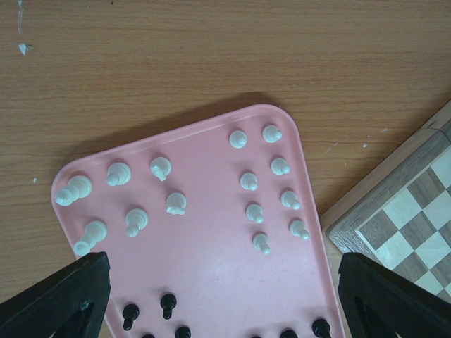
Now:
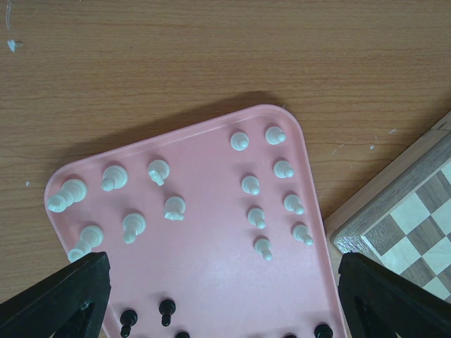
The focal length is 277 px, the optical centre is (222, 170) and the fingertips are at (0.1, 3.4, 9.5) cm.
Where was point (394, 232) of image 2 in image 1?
[388, 226]
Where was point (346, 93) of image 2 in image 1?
[339, 93]
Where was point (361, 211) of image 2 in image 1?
[355, 207]
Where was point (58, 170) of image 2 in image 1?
[64, 167]
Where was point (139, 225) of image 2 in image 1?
[141, 220]
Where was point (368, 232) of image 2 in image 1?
[362, 227]
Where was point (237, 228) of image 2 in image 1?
[235, 223]
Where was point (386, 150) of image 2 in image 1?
[378, 148]
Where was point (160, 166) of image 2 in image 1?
[162, 163]
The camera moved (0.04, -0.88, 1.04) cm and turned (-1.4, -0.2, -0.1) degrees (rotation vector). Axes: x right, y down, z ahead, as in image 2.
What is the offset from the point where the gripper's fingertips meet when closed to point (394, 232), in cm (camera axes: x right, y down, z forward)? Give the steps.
Match in image 1: (388, 226)
Lens distortion: small, but the point shifts too little to triangulate reliably
Depth ≈ 25.3 cm
Right of the camera ≈ 15.9 cm
Down from the camera ≈ 5.7 cm
From the fingertips = (right, down, depth) − fingertips = (15.9, 5.7, 25.3) − (0.1, 3.4, 9.5) = (15.8, 2.3, 15.8) cm
Would closing now pinch that exact spot? no
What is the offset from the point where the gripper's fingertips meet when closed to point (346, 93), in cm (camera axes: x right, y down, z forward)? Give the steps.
Match in image 1: (339, 93)
Lens distortion: small
Corrected for the turn = (339, 93) rotated by (1.4, 0.2, 0.1) degrees = (341, 86)
Shift in y = 86 − 93 = -7 px, too small to triangulate
Depth ≈ 24.5 cm
Right of the camera = (x − centre x) × depth / focal length = (346 − 222) × 24.5 / 277 = 11.0 cm
Down from the camera = (y − centre y) × depth / focal length = (93 − 170) × 24.5 / 277 = -6.8 cm
From the fingertips = (right, down, depth) − fingertips = (11.0, -6.8, 24.5) − (0.1, 3.4, 9.5) = (10.9, -10.2, 15.0) cm
Would closing now pinch that exact spot? no
